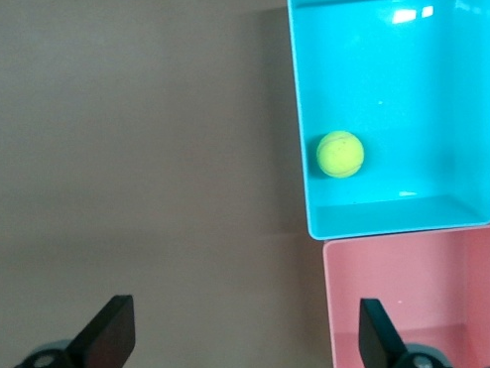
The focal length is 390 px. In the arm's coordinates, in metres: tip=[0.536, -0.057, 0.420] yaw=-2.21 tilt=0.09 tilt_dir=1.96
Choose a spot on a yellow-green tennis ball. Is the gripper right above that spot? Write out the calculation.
Yellow-green tennis ball: pixel (339, 150)
Where the gripper would land: (278, 151)
Error right in the image: about 0.084 m
Error up in the image: about 0.011 m
Image right, in the arm's axes = (cos(yaw), sin(yaw)) = (cos(-2.21), sin(-2.21)) = (-0.597, -0.803)
Image up, in the arm's axes = (-sin(yaw), cos(yaw)) = (0.803, -0.597)
Move = error right * image right + error up * image up = 0.084 * (-0.597, -0.803) + 0.011 * (0.803, -0.597) = (-0.041, -0.074) m
New position = tip + move = (0.536, -0.057) + (-0.041, -0.074) = (0.495, -0.131) m
Length of the move = sqrt((-0.041)^2 + (-0.074)^2) = 0.085 m
Lined up (within 0.02 m)? 0.085 >= 0.02, so no
